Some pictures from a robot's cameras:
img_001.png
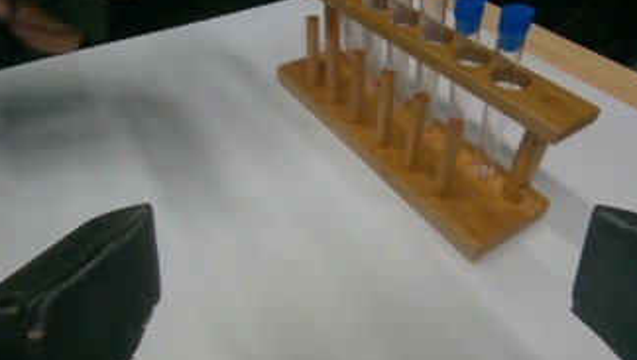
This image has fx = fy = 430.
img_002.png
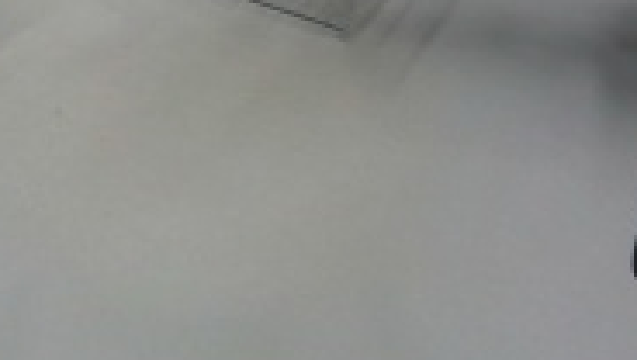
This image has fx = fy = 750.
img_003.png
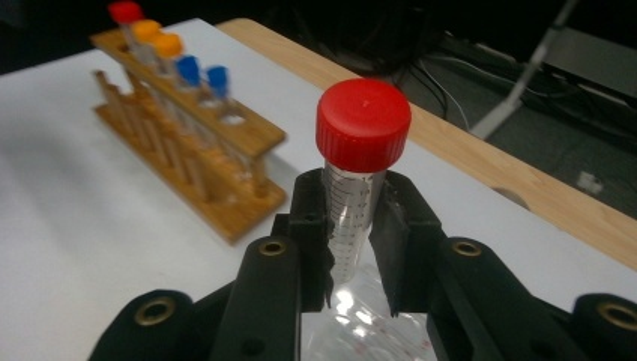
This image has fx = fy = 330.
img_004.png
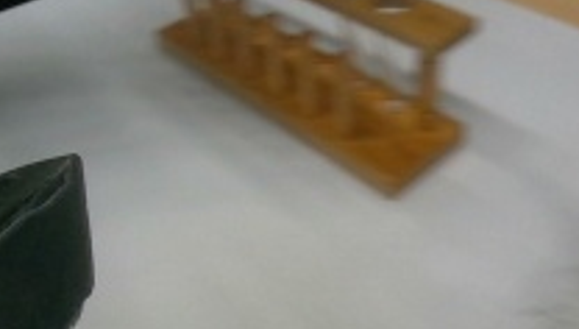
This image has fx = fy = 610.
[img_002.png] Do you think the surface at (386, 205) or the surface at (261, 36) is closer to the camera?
surface at (386, 205)
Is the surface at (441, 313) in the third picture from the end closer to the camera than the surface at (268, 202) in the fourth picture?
Yes.
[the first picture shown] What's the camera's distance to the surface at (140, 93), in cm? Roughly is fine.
39
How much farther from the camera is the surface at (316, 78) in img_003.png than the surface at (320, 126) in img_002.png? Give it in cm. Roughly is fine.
20
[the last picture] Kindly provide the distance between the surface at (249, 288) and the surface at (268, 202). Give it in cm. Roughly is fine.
6
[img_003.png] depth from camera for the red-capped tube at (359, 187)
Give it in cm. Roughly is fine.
8
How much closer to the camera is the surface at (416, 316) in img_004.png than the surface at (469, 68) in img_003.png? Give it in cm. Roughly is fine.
149
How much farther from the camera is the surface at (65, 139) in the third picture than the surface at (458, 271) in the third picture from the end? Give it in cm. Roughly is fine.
10
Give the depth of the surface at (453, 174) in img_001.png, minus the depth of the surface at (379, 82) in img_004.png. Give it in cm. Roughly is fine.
-10
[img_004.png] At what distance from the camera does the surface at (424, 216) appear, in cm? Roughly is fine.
32
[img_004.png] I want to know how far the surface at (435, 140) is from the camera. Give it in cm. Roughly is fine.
34
